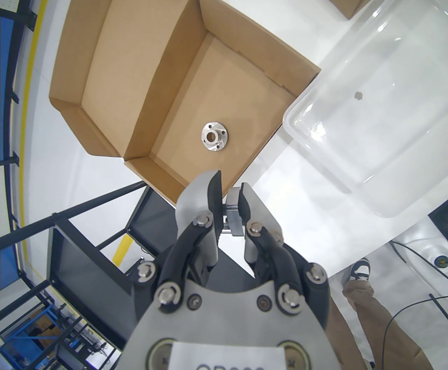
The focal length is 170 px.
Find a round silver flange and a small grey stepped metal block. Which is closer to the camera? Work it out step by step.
Round silver flange: pixel (214, 136), depth: about 33.5 cm
Small grey stepped metal block: pixel (233, 212), depth: about 12.2 cm
Depths: 12.2 < 33.5
Closer: small grey stepped metal block
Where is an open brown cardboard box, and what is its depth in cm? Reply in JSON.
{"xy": [139, 88], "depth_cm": 29.4}
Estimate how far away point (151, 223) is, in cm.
69.5
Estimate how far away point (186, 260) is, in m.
0.076
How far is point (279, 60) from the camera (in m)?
0.227
